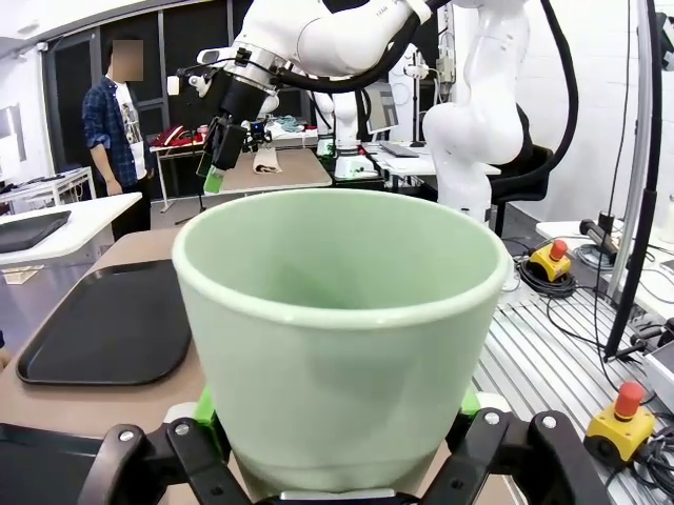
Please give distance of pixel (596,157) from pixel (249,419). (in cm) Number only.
301.8

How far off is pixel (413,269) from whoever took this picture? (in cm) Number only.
12.9

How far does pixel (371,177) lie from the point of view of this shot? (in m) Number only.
1.809

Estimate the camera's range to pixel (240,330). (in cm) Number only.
6.7

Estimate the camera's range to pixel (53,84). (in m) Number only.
3.742

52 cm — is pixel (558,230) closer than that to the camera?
No.

